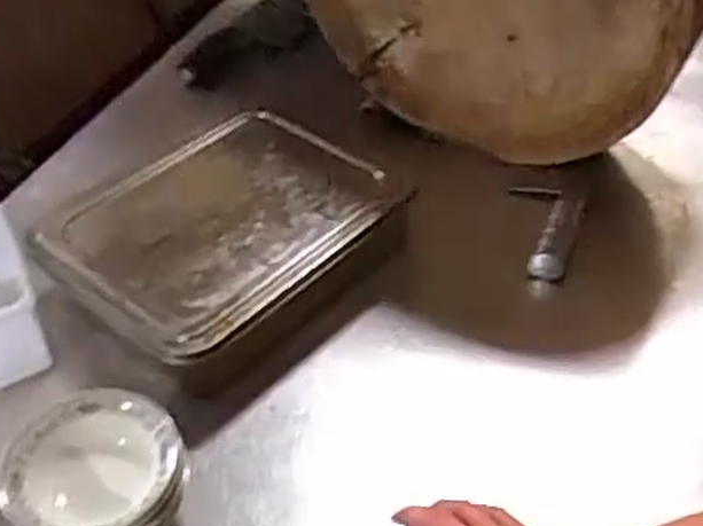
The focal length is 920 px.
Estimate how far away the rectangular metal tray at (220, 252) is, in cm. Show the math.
Edge pixels: (84, 307), (360, 158)
Physical size ~ 27.5 cm
Apparent size = sqrt((360 - 84)**2 + (307 - 158)**2) = 314 px
Distance from the camera = focal length * physical size / apparent size = 920 * 27.5 / 314 = 80.6 cm
